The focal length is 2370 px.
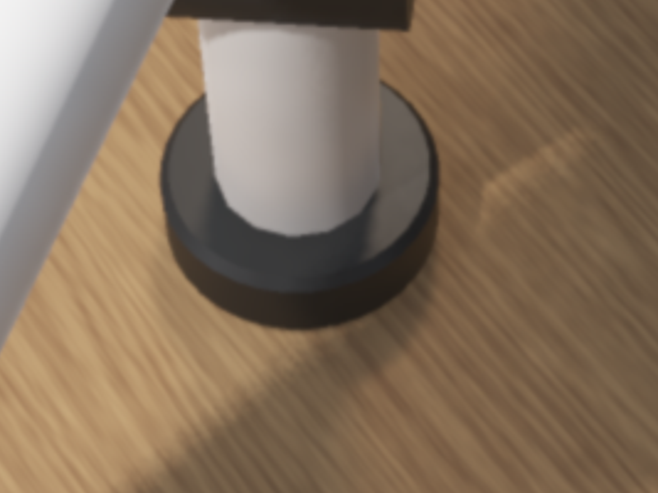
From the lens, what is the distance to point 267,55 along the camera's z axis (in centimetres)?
78.2

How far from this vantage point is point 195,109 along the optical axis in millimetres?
905

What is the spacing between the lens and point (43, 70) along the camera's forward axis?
1.932 ft

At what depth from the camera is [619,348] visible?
885mm
